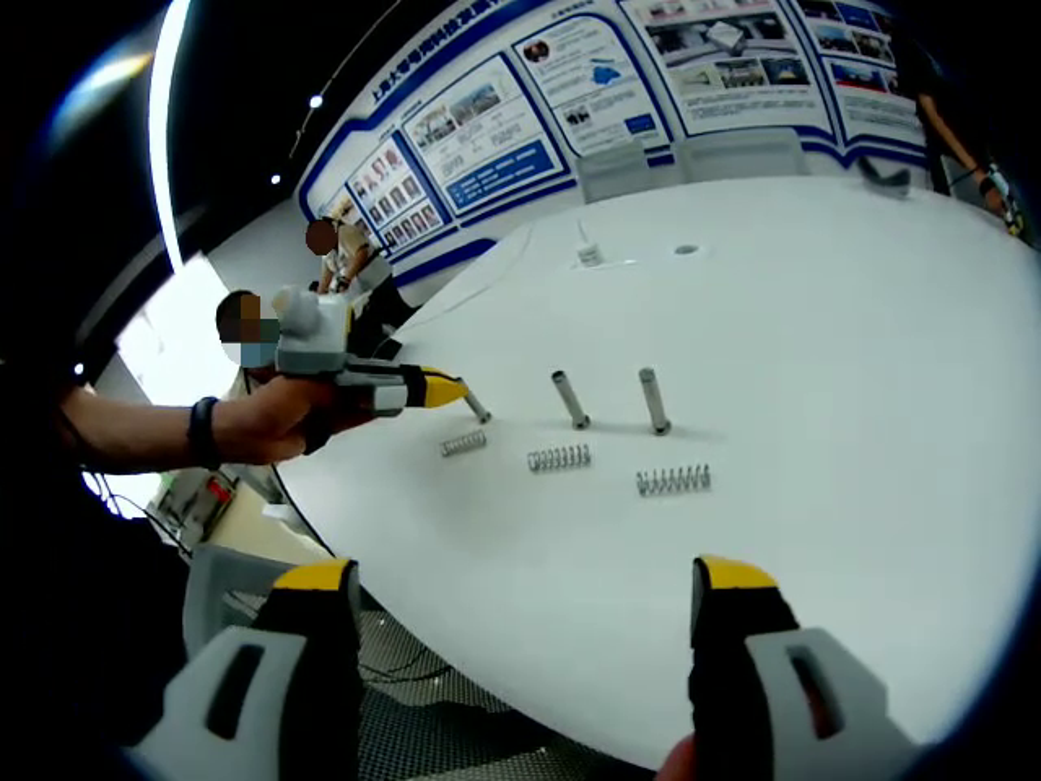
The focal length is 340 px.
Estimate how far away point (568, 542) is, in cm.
22.4
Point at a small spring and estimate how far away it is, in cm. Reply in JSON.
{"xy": [565, 456], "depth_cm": 28.2}
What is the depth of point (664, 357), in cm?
31.8
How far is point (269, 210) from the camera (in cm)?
298.5
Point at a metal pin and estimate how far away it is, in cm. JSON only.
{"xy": [579, 418], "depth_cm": 29.6}
